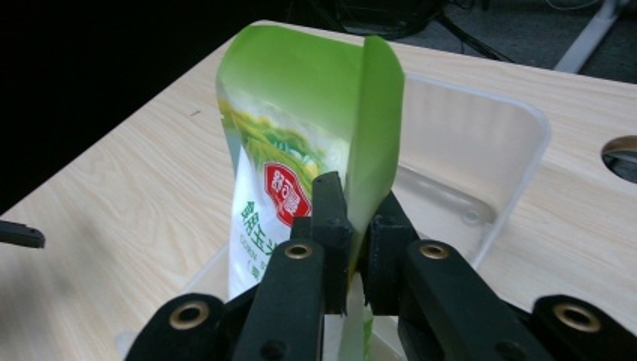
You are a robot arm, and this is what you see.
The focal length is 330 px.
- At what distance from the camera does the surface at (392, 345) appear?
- 20.5 cm or so.
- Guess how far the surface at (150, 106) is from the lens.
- 48.5 cm.
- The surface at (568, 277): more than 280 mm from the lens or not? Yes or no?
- no
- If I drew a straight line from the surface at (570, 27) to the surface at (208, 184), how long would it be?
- The distance is about 153.5 cm.
